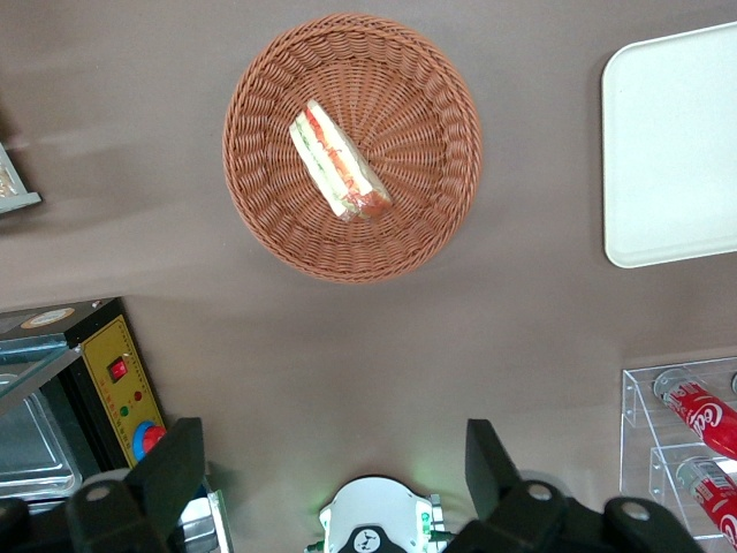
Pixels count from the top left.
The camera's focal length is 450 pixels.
1. how far away is the round reddish-brown wicker basket from the camera in this shot
A) 250 millimetres B) 122 millimetres C) 510 millimetres
C)
2. What width must the gripper clear to close on the sandwich?
A) 55 millimetres B) 37 millimetres C) 25 millimetres
A)
3. Work out how far the sandwich is from the camera's viewpoint.
A) 306 millimetres B) 446 millimetres C) 210 millimetres
B)
